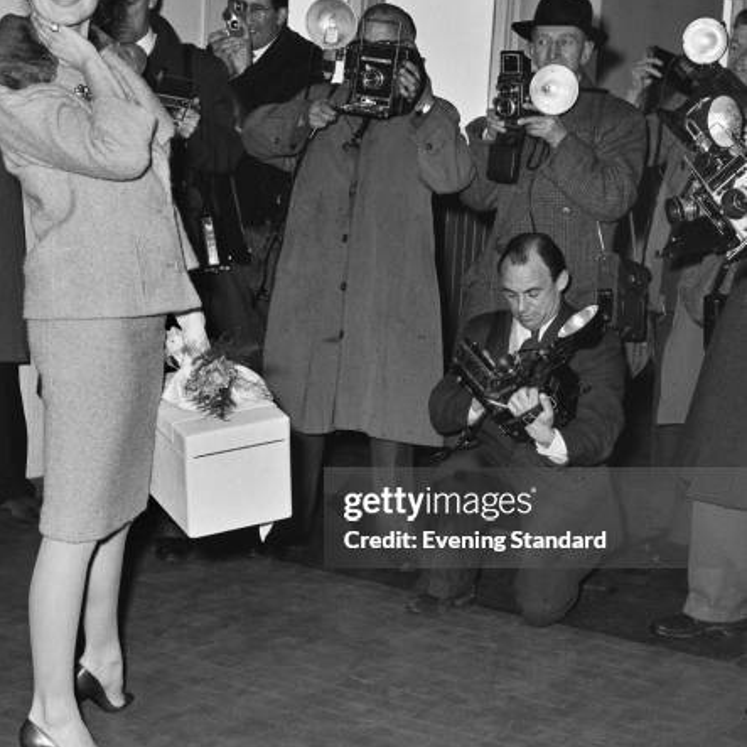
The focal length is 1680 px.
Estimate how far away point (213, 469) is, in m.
3.080
